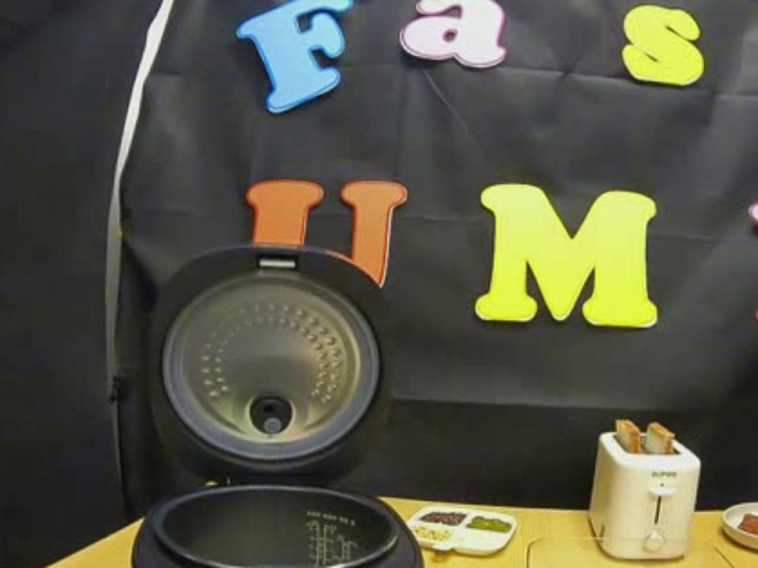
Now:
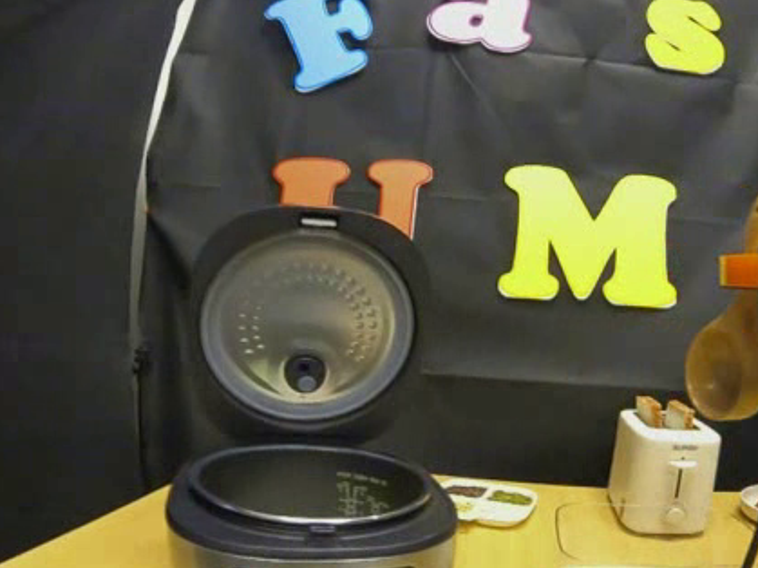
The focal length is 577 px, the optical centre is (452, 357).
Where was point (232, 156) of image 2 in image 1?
[205, 179]
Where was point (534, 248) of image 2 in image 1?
[511, 269]
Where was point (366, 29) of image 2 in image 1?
[338, 46]
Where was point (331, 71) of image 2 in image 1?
[304, 90]
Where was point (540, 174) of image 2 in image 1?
[516, 192]
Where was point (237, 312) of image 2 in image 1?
[200, 353]
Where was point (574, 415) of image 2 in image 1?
[553, 437]
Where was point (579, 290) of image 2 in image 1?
[558, 311]
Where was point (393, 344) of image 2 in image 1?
[359, 382]
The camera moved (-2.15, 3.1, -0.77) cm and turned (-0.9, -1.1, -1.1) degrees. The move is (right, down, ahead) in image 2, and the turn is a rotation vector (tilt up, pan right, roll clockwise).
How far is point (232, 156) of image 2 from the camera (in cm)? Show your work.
Match in image 1: (205, 179)
Lens distortion: too large to triangulate
Depth ~ 103.7 cm
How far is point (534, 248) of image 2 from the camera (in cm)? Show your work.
Match in image 1: (511, 269)
Lens distortion: too large to triangulate
Depth ~ 103.7 cm
